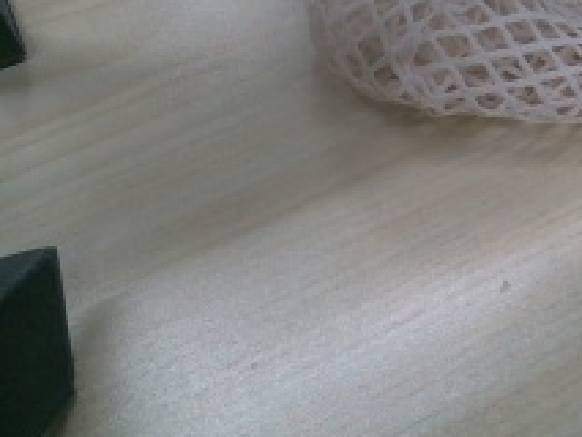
Q: Looking at this photo, what's the depth of the surface at (110, 69)?
A: Approximately 12.9 cm.
Q: how far away is the surface at (485, 225) from the camera in this shot
A: 11.1 cm.
Q: Between the surface at (225, 176) and the surface at (280, 416), how far is it?
A: About 4.7 cm.
Q: Estimate the real-world distance between the surface at (118, 277) and the surface at (556, 151).
A: My estimate is 8.7 cm.
Q: Q: distance between the surface at (258, 285) and the surface at (485, 225)?
A: approx 4.4 cm
Q: What's the distance from my viewpoint to the surface at (118, 277)?
A: Its depth is about 10.6 cm.
Q: Which one is less deep in the scene, the surface at (225, 176) or the surface at (280, 416)?
A: Closer: the surface at (280, 416)
Q: 20 cm: is the surface at (258, 285) farther than that from the camera? (yes/no)
A: No.
